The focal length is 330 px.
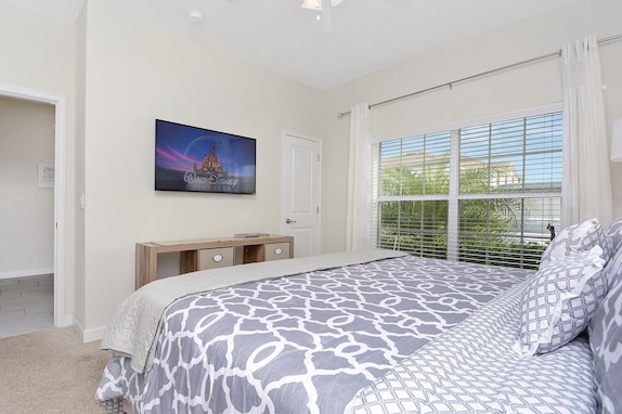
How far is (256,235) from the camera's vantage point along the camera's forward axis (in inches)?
136

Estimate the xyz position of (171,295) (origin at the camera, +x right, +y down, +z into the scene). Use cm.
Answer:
(-57, 36, 135)

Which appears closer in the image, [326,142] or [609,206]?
[609,206]

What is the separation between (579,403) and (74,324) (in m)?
3.42

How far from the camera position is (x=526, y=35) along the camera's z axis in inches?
110

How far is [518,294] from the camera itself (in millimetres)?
1412

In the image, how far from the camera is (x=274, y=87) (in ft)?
12.9

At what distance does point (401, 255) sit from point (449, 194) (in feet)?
3.80

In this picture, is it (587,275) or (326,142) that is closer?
(587,275)

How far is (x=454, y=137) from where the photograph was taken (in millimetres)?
3276

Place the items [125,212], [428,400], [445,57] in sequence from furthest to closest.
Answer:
1. [445,57]
2. [125,212]
3. [428,400]

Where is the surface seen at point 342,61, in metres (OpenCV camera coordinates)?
(0.35, -1.62, 3.61)

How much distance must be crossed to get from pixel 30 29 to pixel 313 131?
9.86ft

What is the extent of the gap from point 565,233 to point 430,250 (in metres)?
1.96

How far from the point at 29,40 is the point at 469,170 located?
4.07 m

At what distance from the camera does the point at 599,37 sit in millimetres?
2460

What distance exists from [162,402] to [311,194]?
3.37 meters

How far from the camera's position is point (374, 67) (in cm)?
376

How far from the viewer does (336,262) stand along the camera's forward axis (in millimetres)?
2132

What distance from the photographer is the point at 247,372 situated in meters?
0.86

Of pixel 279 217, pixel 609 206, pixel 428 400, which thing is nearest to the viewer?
pixel 428 400

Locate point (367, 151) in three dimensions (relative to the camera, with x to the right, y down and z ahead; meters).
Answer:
(0.67, -0.66, 3.85)

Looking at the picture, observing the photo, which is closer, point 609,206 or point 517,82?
point 609,206
